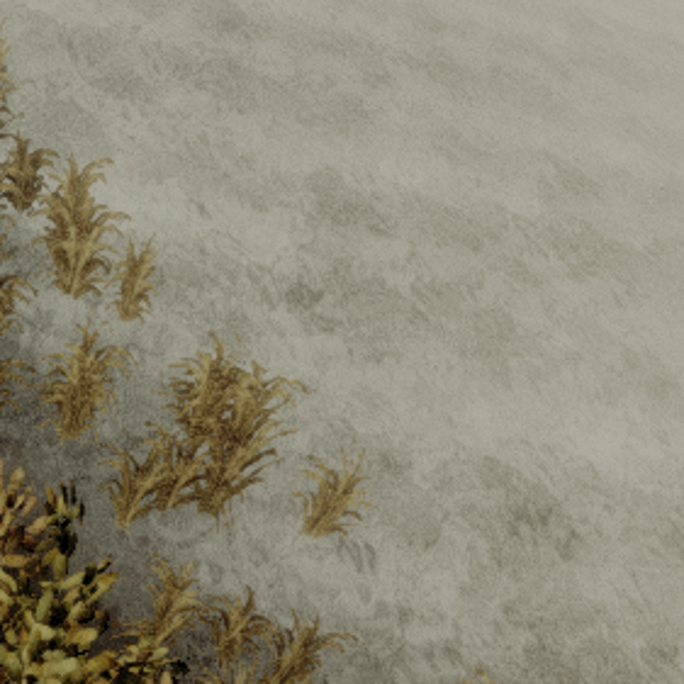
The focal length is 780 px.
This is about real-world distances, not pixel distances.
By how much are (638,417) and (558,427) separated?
1408mm

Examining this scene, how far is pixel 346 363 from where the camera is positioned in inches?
406

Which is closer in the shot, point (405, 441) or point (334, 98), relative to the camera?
point (405, 441)

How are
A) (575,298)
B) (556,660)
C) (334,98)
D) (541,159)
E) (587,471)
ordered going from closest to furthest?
(556,660), (587,471), (575,298), (334,98), (541,159)

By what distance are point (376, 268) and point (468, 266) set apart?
1.62m

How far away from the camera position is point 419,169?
13.2 m

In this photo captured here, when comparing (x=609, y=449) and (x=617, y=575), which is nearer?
(x=617, y=575)

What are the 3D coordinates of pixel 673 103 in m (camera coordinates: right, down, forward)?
(7.73, -5.65, 17.88)

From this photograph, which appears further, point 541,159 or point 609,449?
point 541,159

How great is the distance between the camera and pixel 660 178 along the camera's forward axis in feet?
51.3

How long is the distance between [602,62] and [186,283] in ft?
42.2

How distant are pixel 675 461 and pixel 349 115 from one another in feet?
24.3

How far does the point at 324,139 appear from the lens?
12.9 m

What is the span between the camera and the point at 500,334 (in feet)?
38.0

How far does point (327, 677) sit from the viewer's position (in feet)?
26.6

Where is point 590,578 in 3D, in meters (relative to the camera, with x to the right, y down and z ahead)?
(2.80, 2.56, 9.76)

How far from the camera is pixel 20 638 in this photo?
501 cm

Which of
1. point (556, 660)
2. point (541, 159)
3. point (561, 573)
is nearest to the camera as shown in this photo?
point (556, 660)

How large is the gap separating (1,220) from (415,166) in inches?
269

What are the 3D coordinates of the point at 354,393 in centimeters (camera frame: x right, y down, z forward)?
(13, 55, 1010)

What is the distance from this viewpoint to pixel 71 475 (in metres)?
8.22

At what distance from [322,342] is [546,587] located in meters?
3.78

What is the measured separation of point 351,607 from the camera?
28.1ft
